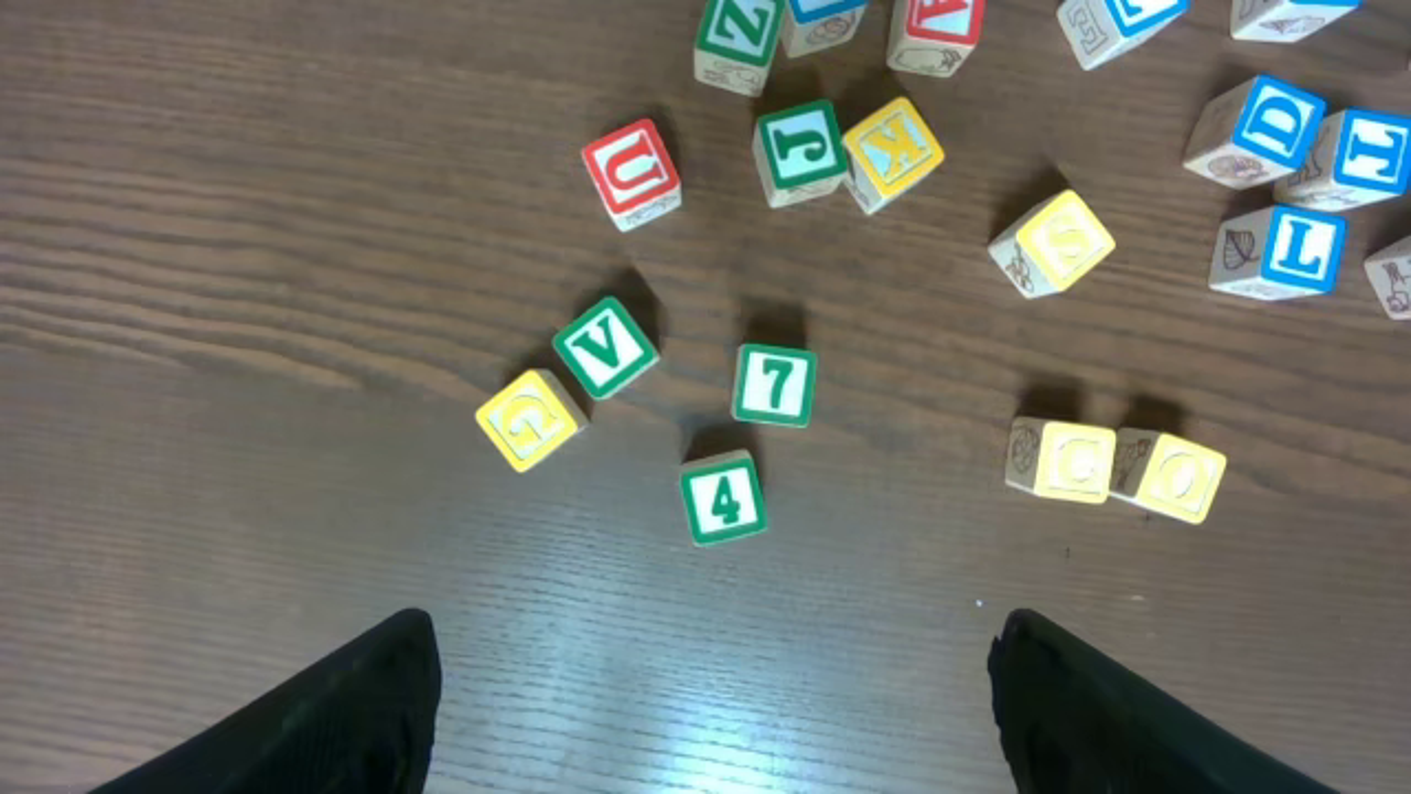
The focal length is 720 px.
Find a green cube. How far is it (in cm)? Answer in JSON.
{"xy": [605, 349], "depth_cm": 27.9}
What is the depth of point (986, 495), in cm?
31.3
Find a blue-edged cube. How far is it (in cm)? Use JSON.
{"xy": [1275, 263], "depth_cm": 28.1}
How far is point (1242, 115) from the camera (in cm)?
28.0
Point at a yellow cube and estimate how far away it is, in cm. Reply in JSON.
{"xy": [532, 417], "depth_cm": 28.0}
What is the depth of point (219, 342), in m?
0.31
